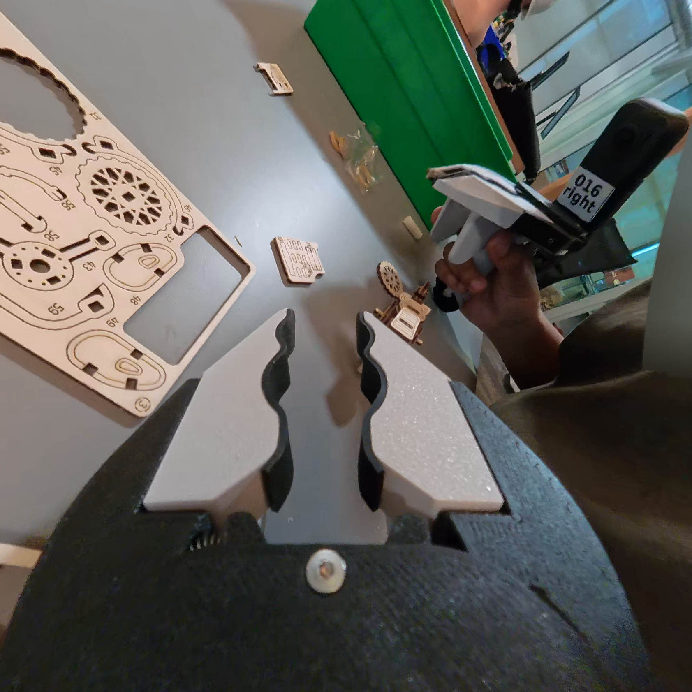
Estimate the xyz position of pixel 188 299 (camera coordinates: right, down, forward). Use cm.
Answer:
(-6.6, -1.9, 13.4)

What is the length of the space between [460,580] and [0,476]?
0.107 m

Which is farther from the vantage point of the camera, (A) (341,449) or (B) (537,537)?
(A) (341,449)

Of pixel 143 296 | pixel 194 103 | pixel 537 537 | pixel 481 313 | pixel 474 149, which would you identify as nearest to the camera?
pixel 537 537

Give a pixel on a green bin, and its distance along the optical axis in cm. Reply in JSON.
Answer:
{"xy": [398, 70], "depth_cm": 32.2}

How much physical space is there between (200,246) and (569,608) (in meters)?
0.162

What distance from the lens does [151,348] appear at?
0.117m

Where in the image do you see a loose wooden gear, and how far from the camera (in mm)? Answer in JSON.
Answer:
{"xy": [390, 278], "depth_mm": 281}

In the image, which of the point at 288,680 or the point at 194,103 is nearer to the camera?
the point at 288,680

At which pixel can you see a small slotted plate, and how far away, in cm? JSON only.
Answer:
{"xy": [299, 259], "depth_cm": 19.6}

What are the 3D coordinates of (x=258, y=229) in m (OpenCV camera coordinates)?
(-0.049, -0.065, 0.181)

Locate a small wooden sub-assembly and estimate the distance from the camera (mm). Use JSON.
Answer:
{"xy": [404, 319], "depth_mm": 198}

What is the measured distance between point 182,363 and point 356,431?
0.104 meters

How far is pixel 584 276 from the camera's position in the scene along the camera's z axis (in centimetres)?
425.5

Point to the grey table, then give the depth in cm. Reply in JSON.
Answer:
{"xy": [193, 58], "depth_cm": 18.4}

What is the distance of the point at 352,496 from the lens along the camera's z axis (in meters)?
0.170

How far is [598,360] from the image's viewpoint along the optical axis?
0.290 m

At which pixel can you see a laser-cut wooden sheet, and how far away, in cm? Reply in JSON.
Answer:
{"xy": [65, 207], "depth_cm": 10.8}

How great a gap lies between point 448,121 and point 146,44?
275 mm

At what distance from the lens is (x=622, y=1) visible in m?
4.593

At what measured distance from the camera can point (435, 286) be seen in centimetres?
36.8

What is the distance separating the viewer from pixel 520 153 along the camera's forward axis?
144.3 cm

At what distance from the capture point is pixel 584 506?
21.4 centimetres
